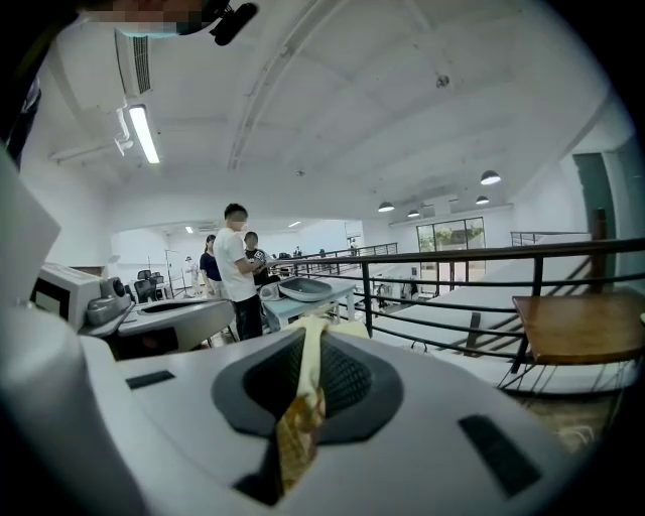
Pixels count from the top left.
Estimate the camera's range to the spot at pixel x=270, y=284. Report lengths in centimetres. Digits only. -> 121.5
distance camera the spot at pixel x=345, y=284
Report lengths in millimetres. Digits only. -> 1470
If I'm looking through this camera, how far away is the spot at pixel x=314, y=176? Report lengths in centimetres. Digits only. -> 437.6
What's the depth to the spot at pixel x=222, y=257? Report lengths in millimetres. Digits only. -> 1247
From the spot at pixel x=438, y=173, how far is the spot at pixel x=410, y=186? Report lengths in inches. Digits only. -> 47.0
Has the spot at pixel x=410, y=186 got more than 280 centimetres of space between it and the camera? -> yes
